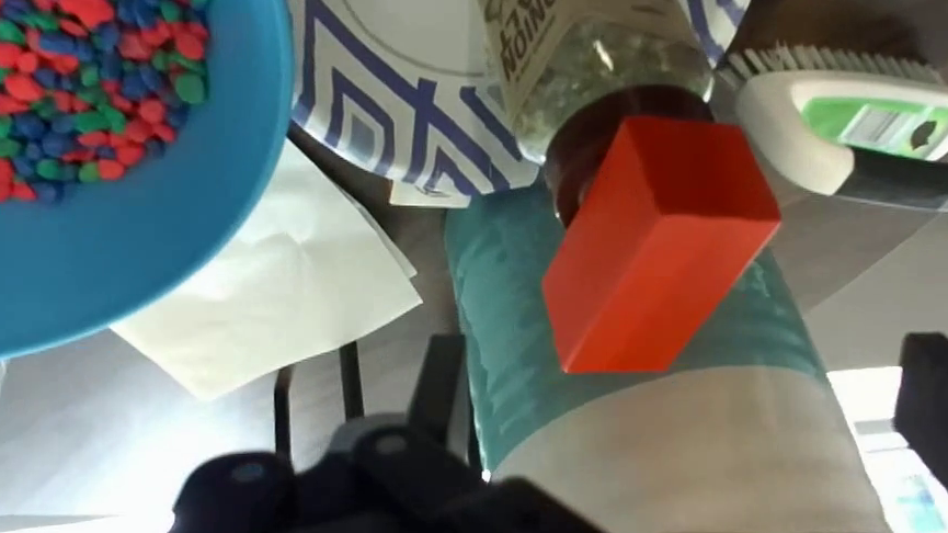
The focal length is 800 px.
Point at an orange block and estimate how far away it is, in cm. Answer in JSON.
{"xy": [675, 224], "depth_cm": 15.6}
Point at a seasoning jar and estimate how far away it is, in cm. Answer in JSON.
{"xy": [597, 56], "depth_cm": 19.1}
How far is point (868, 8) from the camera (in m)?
0.303
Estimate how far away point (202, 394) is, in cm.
38.0
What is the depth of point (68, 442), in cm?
44.4
